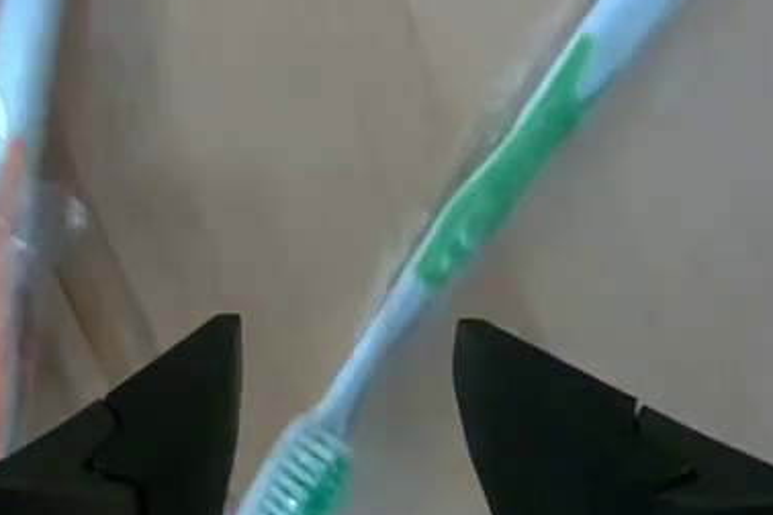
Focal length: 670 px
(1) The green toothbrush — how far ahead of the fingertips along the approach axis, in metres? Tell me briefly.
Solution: 0.019 m or so.
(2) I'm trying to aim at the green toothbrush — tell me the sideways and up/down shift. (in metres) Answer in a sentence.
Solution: Slide 0.009 m left and 0.042 m down.
